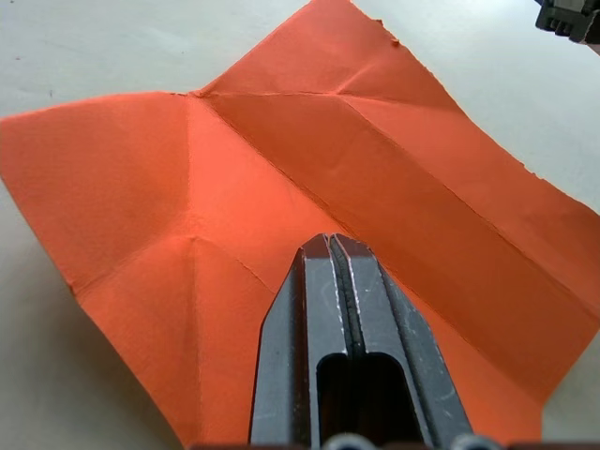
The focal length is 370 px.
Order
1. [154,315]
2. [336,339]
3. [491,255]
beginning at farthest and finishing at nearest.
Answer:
[491,255], [154,315], [336,339]

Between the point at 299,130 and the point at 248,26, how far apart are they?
59mm

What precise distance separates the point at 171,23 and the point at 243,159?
67 millimetres

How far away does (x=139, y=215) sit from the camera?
0.087 meters

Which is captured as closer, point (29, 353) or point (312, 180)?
point (29, 353)

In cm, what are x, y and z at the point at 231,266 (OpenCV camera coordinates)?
(-1.8, 1.1, 9.6)

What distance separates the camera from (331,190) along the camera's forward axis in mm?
123

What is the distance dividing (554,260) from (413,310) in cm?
8.4

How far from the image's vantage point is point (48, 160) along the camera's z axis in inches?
3.06

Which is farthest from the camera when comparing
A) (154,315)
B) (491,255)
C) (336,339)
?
(491,255)

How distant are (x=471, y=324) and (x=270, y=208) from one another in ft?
0.238

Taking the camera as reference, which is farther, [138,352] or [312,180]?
[312,180]

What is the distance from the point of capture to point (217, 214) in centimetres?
10.2

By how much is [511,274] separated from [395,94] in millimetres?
74

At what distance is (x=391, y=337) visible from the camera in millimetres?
60

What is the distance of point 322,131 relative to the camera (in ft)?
0.409

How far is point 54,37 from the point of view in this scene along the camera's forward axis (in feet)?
0.381

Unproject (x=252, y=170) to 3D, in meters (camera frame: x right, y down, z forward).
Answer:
(-0.015, -0.017, 0.117)

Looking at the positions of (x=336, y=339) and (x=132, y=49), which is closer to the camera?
(x=336, y=339)

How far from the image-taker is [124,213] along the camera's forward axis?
0.278 ft

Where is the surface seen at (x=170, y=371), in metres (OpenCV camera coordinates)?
(-0.027, 0.031, 0.077)

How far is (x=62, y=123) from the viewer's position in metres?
0.083

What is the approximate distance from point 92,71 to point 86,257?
0.067m
